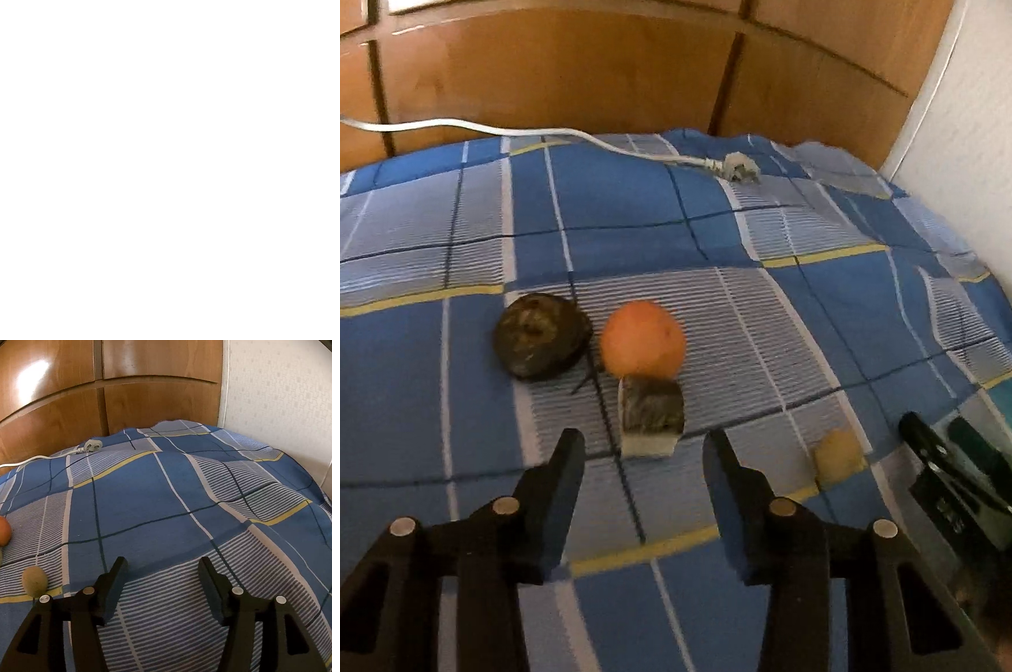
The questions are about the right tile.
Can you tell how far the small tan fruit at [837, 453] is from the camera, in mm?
146 millimetres.

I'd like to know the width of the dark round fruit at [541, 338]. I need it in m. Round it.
0.05 metres.

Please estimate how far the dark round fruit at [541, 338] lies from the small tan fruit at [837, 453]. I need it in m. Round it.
0.15 metres.

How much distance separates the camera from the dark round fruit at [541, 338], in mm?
155 millimetres.

